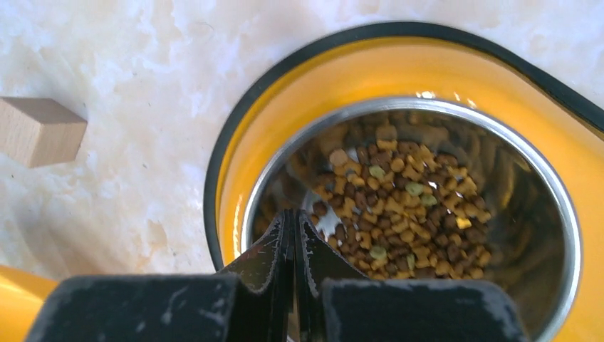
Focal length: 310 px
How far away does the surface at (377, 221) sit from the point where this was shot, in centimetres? About 16.3 centimeters.
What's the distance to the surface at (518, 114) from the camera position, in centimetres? It's 11.5 centimeters away.
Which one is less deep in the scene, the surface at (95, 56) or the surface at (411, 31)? The surface at (411, 31) is in front.
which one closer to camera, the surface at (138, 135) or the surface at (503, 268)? The surface at (503, 268), it seems.
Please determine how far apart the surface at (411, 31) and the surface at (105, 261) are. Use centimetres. Roughly 24.3 centimeters.
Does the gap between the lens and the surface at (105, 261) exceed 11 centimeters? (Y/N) Y.
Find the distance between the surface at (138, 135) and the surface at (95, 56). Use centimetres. The distance is about 5.3 centimeters.
